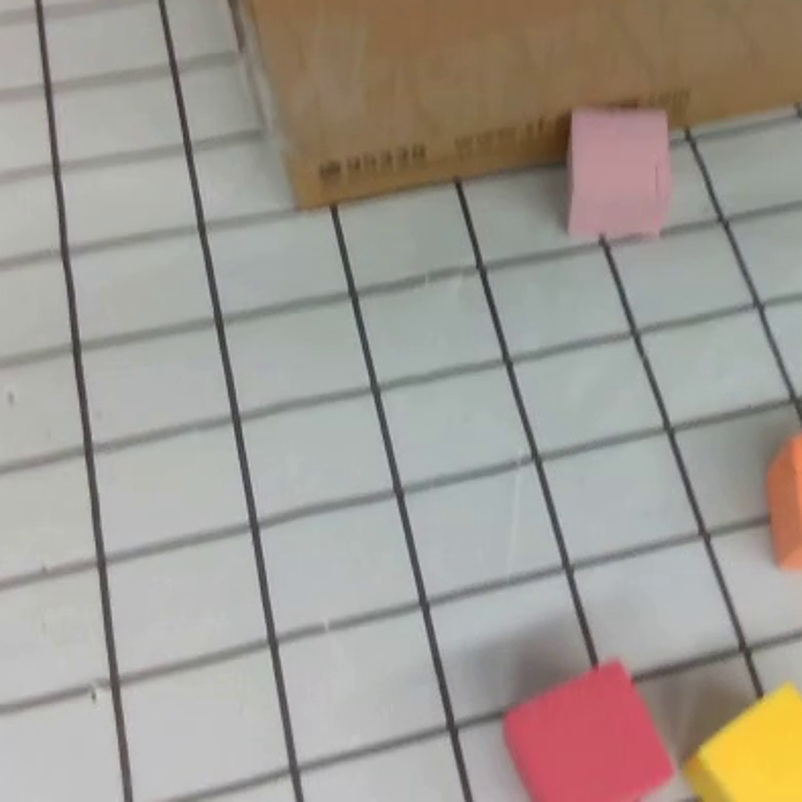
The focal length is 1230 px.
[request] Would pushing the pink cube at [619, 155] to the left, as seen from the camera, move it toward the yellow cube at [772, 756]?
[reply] No
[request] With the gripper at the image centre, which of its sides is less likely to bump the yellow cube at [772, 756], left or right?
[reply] Left
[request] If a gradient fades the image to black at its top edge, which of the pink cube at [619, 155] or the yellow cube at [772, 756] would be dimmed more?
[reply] The pink cube
